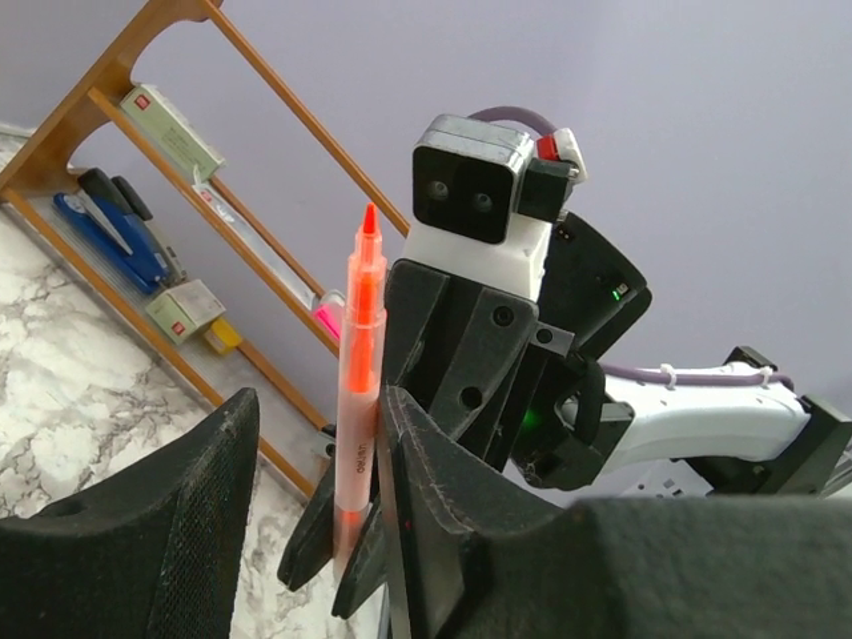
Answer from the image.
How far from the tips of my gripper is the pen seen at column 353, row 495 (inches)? Right now, the pen seen at column 353, row 495 is 1.4 in from the gripper tips.
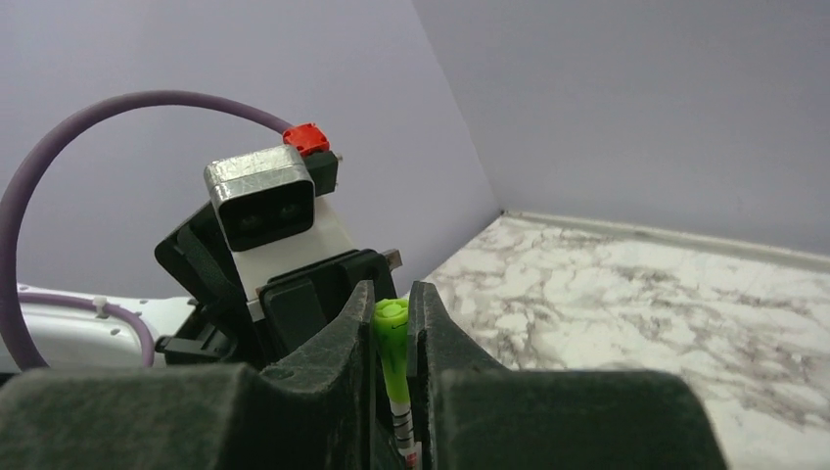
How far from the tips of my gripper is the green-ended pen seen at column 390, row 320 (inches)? Right now, the green-ended pen seen at column 390, row 320 is 0.9 in from the gripper tips.
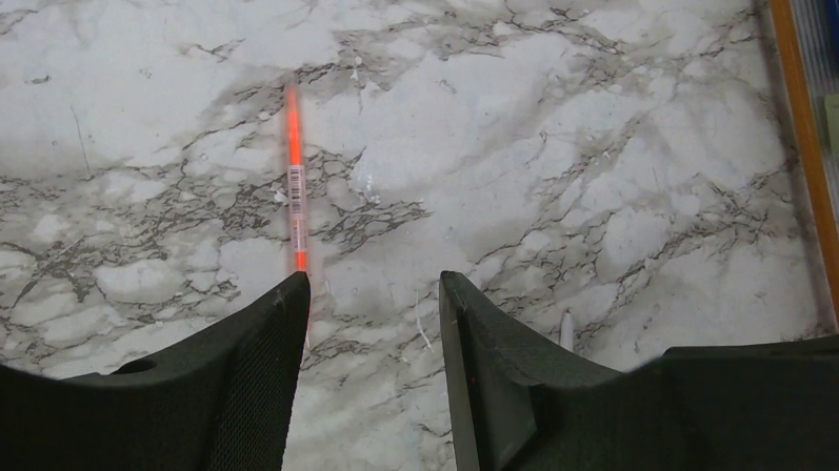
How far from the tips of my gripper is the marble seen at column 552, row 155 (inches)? Right now, the marble seen at column 552, row 155 is 8.6 in from the gripper tips.
